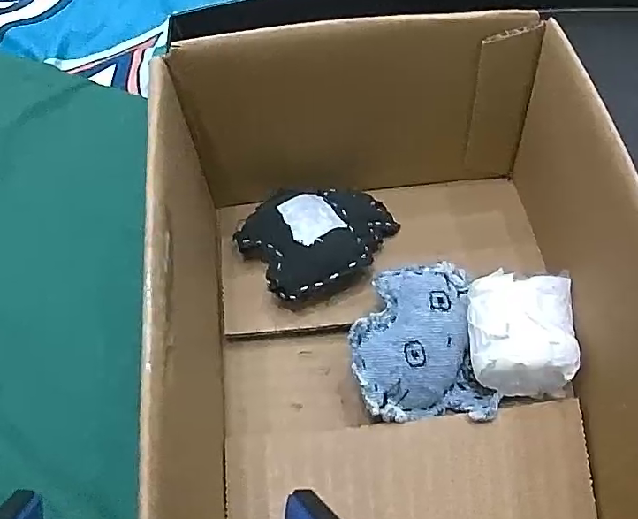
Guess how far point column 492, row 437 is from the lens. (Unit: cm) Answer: 21.6
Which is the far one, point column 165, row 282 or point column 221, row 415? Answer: point column 221, row 415
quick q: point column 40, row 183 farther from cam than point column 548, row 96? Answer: yes
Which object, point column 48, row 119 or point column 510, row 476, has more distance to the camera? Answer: point column 48, row 119
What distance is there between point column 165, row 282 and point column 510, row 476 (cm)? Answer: 13.2
